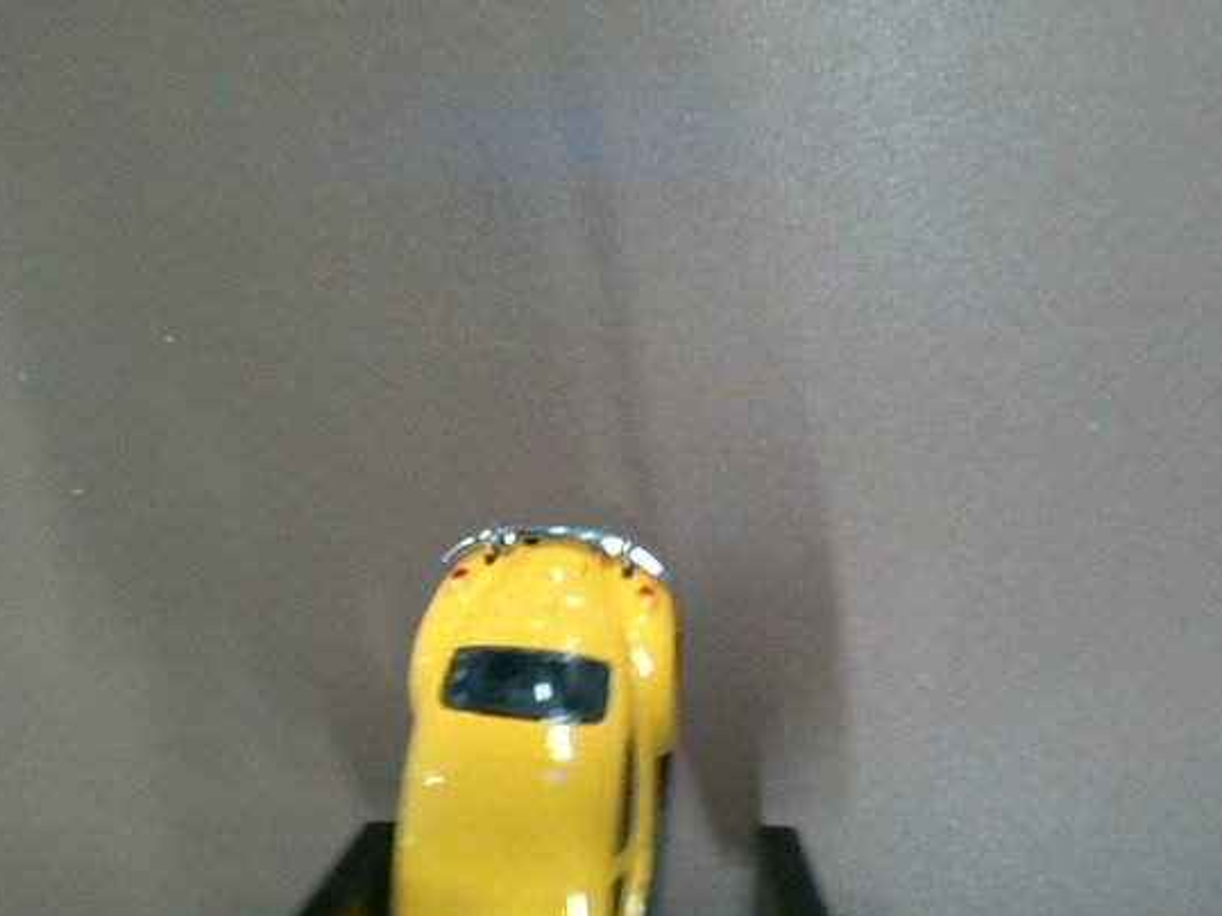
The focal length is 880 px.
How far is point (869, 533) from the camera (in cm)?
15.9
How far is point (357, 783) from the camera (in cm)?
17.0
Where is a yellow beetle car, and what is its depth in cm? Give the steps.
Location: (540, 679)
Edges: (399, 800), (657, 816)
Span in pixels = sqrt((657 - 399)^2 + (816 - 800)^2) = 258 px
Real span: about 4.0 cm
Depth = focal length * real span / span in pixels = 880 * 4.0 / 258 = 13.6 cm
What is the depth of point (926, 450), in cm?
15.7
